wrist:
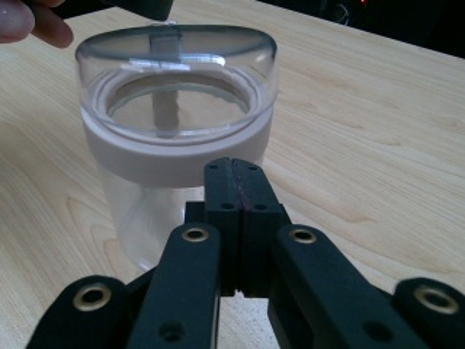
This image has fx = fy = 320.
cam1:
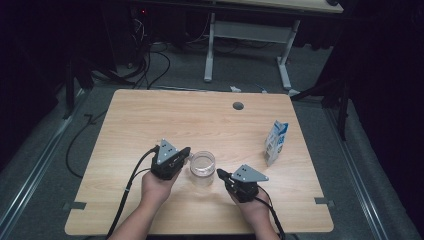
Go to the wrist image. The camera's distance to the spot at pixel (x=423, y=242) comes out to 20.4 centimetres.
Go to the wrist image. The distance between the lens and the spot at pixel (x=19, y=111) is 26.7 centimetres.
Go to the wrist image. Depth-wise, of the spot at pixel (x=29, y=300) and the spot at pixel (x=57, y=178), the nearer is the spot at pixel (x=29, y=300).
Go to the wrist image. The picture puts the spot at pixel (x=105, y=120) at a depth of 11.5 centimetres.
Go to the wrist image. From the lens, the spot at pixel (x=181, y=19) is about 46.1 centimetres away.
